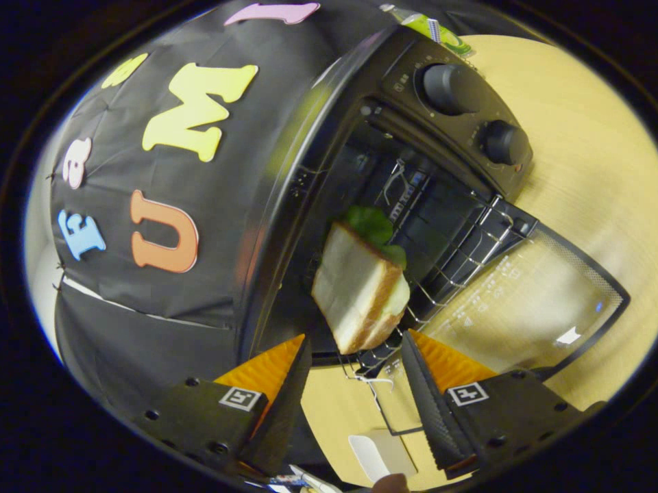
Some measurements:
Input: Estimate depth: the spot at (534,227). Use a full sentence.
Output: The depth of the spot at (534,227) is 10.3 cm.
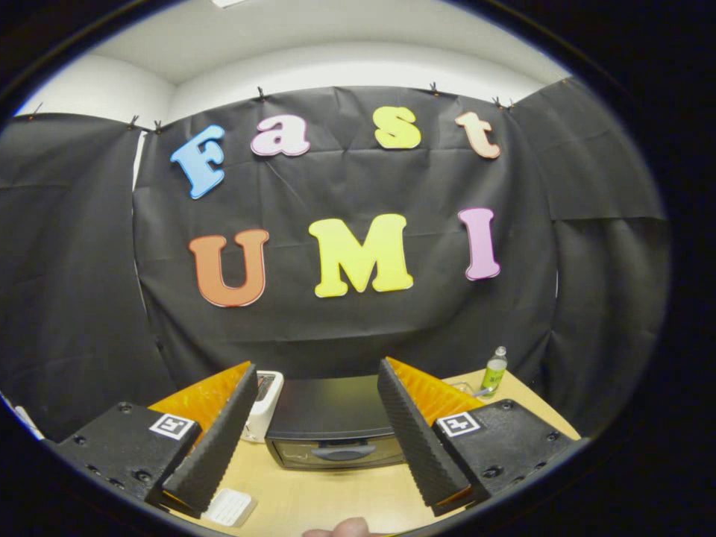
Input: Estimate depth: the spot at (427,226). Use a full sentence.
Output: The depth of the spot at (427,226) is 81.9 cm.
